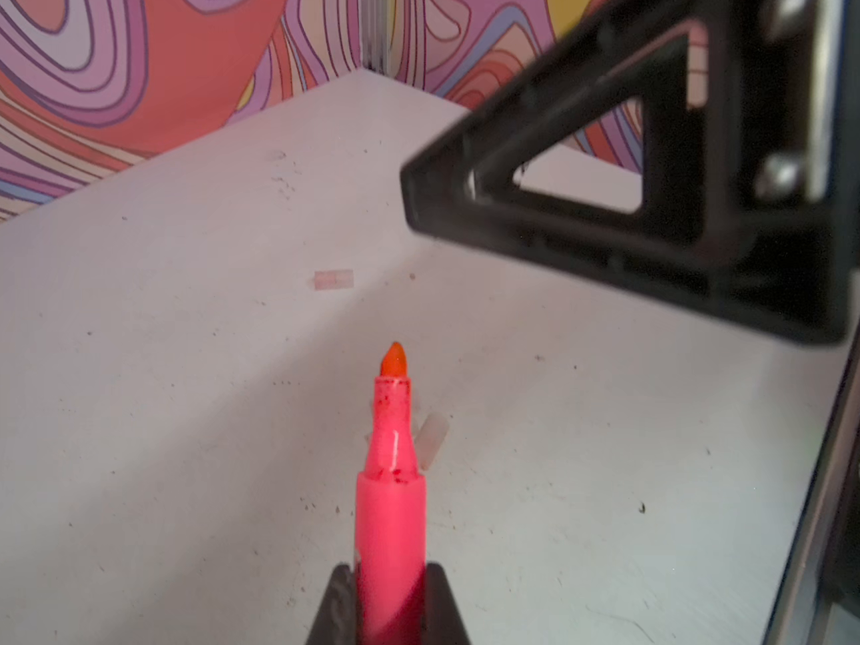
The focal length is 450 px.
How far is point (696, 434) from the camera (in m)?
0.31
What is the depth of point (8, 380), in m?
0.35
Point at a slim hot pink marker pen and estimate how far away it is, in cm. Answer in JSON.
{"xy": [375, 488], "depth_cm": 8.1}
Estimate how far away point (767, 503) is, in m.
0.28
